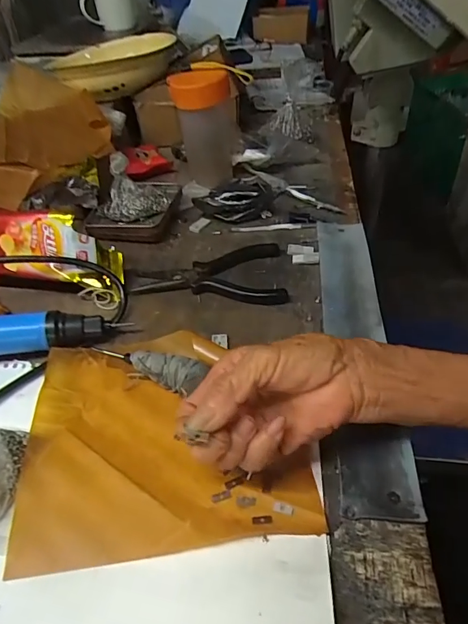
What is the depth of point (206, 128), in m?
0.551
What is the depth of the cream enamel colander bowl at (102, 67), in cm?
73.0
